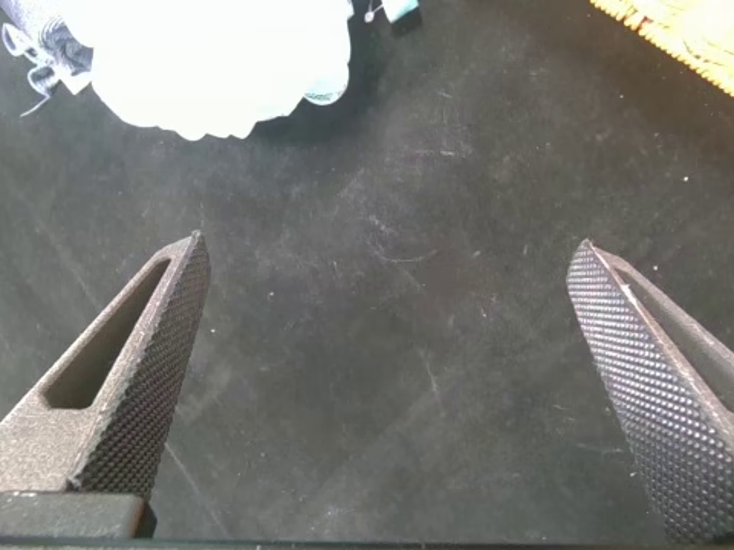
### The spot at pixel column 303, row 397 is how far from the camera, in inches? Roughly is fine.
Roughly 11 inches

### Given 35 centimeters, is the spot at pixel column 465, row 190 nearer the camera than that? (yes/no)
Yes

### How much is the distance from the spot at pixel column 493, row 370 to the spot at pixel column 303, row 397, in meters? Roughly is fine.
Roughly 0.10 meters

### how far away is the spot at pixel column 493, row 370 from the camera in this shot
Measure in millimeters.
Roughly 242 millimeters

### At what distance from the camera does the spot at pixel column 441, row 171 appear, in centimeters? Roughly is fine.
Roughly 25 centimeters

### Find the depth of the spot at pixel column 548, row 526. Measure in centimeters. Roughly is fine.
Roughly 23 centimeters

